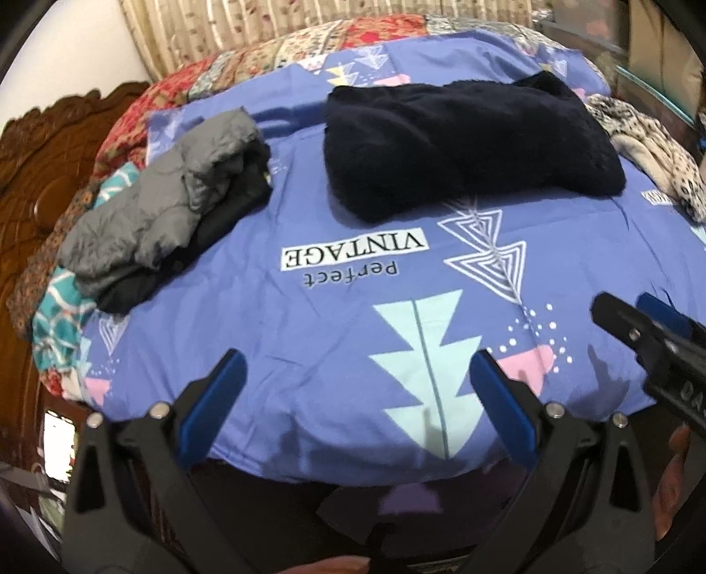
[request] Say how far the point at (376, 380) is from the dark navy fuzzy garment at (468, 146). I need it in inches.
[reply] 10.3 inches
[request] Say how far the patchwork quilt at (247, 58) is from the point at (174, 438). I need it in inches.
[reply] 33.8 inches
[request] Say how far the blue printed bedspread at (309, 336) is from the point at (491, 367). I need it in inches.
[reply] 7.3 inches
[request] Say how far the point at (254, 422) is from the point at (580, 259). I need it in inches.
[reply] 14.7 inches
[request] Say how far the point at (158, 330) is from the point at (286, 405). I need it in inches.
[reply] 9.1 inches
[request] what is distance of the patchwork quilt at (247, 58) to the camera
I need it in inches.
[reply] 20.9 inches
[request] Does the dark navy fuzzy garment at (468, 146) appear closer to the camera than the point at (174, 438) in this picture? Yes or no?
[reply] No
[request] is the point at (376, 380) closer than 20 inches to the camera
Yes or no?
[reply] Yes
